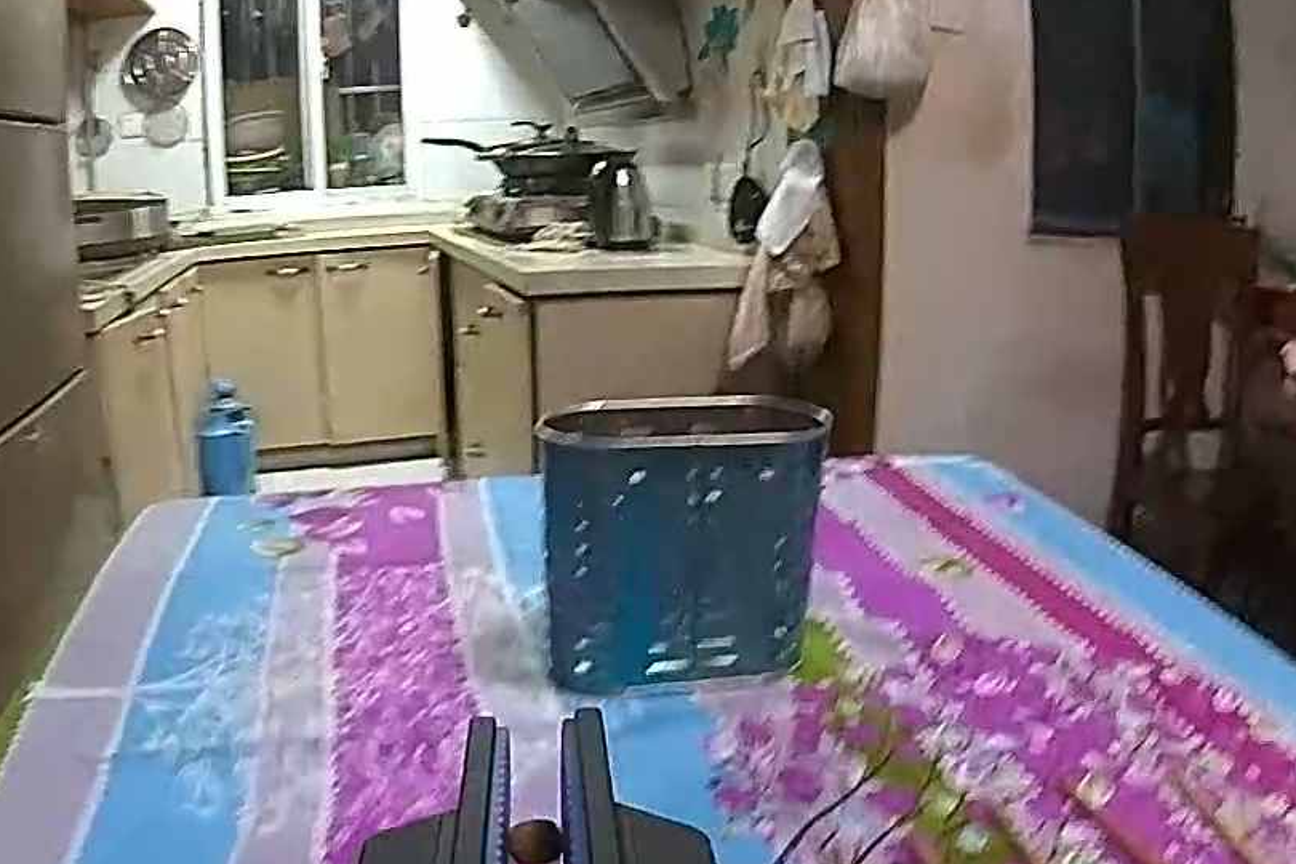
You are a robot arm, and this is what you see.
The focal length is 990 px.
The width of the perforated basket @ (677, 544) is 14 centimeters.
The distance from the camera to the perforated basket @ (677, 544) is 51 centimeters.
